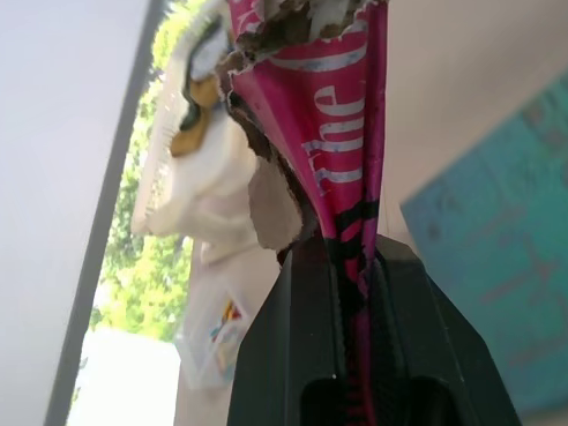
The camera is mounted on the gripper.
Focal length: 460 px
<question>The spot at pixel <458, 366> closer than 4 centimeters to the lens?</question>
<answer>nope</answer>
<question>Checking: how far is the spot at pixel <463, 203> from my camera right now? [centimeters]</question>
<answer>The spot at pixel <463, 203> sits about 28.0 centimeters away.</answer>
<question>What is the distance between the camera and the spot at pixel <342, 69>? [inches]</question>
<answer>I'd estimate 2.6 inches.</answer>
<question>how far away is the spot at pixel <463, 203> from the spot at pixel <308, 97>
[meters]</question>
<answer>About 0.239 meters apart.</answer>
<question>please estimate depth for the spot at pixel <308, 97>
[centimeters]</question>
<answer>Looks like 6.8 centimeters.</answer>
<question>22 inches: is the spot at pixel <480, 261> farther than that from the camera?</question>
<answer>nope</answer>
